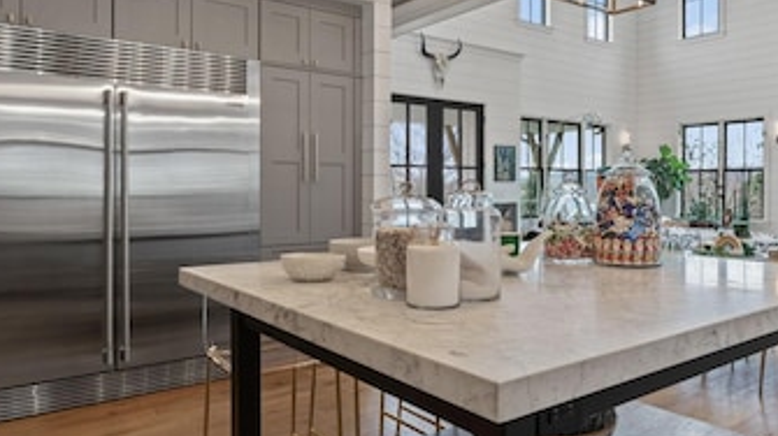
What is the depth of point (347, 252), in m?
1.903
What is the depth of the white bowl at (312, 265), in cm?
170.9
